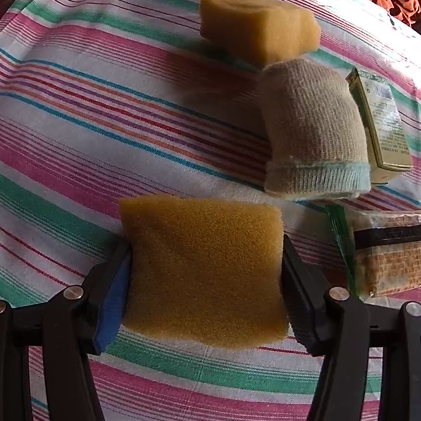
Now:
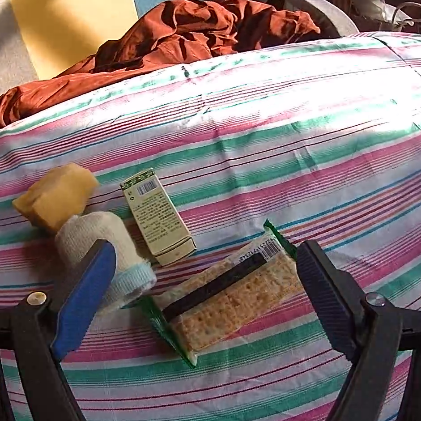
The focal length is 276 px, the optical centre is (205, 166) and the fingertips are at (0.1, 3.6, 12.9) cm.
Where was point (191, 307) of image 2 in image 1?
[385, 244]
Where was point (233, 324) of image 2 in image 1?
[411, 282]
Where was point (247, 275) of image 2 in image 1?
out of view
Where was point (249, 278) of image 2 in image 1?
out of view
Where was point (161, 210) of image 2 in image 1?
[394, 124]
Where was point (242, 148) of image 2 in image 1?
out of view
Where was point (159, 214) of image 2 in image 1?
[392, 127]
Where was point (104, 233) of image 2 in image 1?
[351, 105]
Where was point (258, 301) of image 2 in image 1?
out of view
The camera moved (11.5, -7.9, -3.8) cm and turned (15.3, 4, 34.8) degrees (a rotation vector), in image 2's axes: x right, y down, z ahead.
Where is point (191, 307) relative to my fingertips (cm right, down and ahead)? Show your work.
Same point in image 1: (385, 244)
Lens distortion: too large to triangulate
Depth by eye ≈ 15.8 cm
Right of the camera ≈ -0.9 cm
Down from the camera ≈ 8.9 cm
Offset = (right, down, depth) − fingertips = (-0.9, 8.9, 15.8) − (0.1, 3.6, 12.9) = (-1.0, 5.3, 2.9) cm
If I closed now, would that point be between the fingertips? no
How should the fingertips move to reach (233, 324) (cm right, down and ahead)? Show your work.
Same point in image 1: (411, 282)
Lens distortion: too large to triangulate
Depth by eye ≈ 14.7 cm
Right of the camera ≈ 1.7 cm
Down from the camera ≈ 9.6 cm
Offset = (right, down, depth) − fingertips = (1.7, 9.6, 14.7) − (0.1, 3.6, 12.9) = (1.6, 6.0, 1.8) cm
If I closed now, would that point be between the fingertips? no
